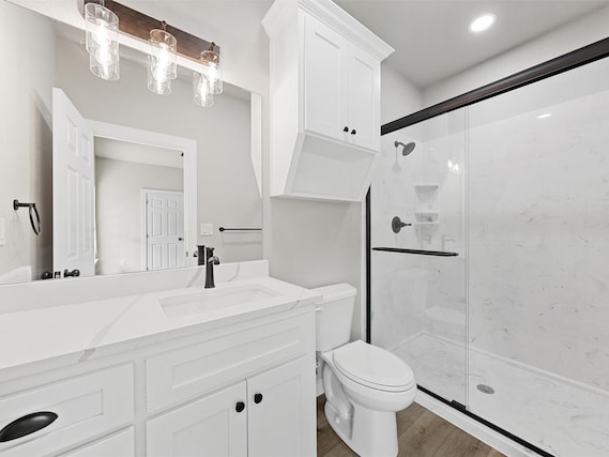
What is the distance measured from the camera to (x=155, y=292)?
1204 millimetres

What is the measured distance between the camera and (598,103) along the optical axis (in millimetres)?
1606

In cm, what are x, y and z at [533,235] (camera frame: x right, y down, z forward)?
(173, 6, 194)

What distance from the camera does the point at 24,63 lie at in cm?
99

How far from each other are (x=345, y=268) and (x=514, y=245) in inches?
53.3

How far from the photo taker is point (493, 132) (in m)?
2.08

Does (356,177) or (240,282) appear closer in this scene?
(240,282)

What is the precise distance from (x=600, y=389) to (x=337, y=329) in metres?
1.73

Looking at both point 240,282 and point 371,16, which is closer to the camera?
point 240,282

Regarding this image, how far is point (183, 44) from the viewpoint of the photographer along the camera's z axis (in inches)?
51.4

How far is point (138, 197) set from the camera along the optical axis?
121 centimetres

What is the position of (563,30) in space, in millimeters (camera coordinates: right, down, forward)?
(1781, -1358, 1754)

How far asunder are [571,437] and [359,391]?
1.22m

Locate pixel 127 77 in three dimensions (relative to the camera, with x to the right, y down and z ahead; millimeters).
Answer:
(-740, -637, 1192)

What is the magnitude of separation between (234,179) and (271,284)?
59 centimetres

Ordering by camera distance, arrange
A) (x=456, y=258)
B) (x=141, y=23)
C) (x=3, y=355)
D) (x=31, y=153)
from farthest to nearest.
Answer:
(x=456, y=258)
(x=141, y=23)
(x=31, y=153)
(x=3, y=355)

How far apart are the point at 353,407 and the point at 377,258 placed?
105 centimetres

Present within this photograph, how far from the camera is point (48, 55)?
1047 mm

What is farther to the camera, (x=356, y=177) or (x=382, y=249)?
(x=382, y=249)

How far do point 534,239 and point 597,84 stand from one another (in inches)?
41.0

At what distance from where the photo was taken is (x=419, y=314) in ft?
7.15

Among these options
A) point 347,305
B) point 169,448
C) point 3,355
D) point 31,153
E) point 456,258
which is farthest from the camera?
point 456,258

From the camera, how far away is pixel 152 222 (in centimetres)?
126
